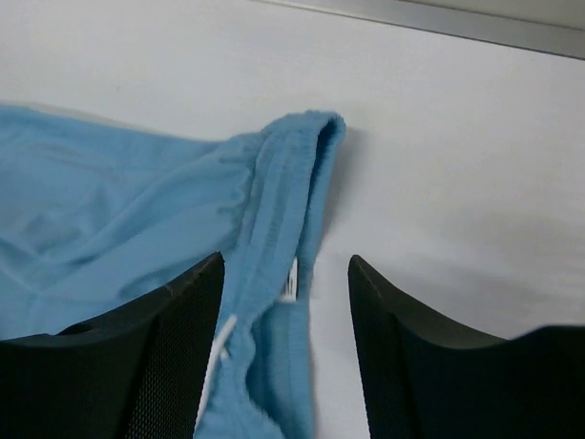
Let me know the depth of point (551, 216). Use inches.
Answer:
roughly 10.3 in
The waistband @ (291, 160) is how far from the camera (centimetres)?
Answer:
roughly 25.9 cm
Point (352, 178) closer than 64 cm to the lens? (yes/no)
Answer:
yes
